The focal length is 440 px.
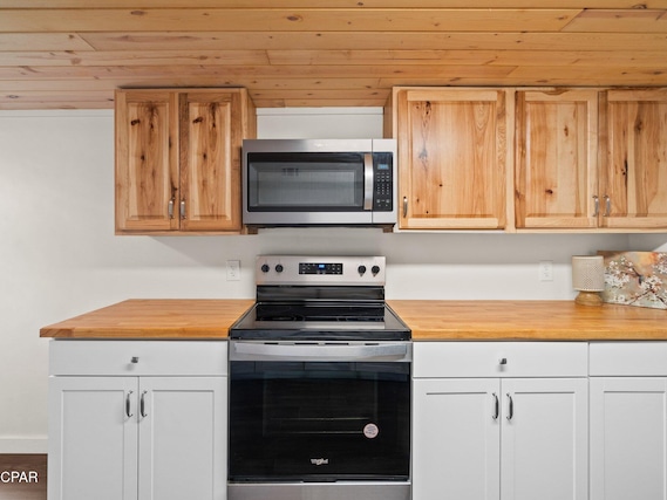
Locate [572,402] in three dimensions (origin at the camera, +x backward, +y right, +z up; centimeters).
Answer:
(-176, 95, -60)

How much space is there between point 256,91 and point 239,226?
0.69 metres

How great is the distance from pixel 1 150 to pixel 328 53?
2.06 metres

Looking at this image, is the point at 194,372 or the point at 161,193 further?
the point at 161,193

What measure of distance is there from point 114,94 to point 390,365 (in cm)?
188

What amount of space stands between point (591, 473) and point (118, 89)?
2.68 metres

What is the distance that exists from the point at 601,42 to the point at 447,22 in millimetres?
652

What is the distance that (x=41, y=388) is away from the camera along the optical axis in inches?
100

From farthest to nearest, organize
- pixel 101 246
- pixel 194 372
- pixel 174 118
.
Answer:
pixel 101 246
pixel 174 118
pixel 194 372

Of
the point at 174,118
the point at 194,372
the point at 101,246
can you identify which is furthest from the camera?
the point at 101,246

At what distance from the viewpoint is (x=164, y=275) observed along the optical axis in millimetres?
2531

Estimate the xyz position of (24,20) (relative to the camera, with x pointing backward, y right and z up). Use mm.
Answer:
(-1504, -1061, 788)

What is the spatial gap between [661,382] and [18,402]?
10.7 feet

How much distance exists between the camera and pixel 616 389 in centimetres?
177

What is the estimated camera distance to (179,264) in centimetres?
253

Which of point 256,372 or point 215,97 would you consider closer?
point 256,372

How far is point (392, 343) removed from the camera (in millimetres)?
1735

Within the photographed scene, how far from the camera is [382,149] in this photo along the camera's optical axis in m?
2.08

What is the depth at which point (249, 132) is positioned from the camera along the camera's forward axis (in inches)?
88.9

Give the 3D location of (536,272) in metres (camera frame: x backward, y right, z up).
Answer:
(-2.51, 1.14, -0.13)

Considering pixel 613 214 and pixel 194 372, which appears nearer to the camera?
pixel 194 372

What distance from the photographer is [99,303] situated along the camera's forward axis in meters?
2.56

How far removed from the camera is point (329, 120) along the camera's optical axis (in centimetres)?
249
